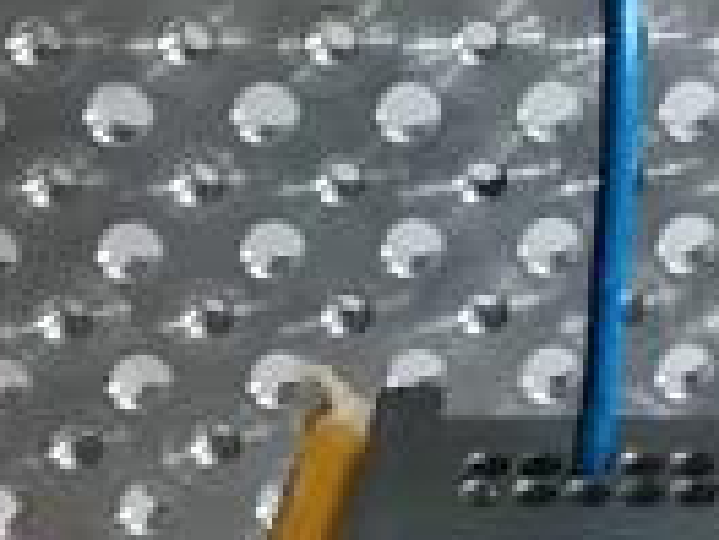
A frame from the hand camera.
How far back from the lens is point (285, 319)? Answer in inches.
I'd estimate 9.5 inches.
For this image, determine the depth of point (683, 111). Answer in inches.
Its depth is about 8.9 inches.
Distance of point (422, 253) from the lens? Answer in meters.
Roughly 0.237 meters.
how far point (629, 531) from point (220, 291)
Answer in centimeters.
14.3 centimeters or so.
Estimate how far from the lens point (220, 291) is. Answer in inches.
9.5 inches.
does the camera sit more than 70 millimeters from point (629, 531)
Yes
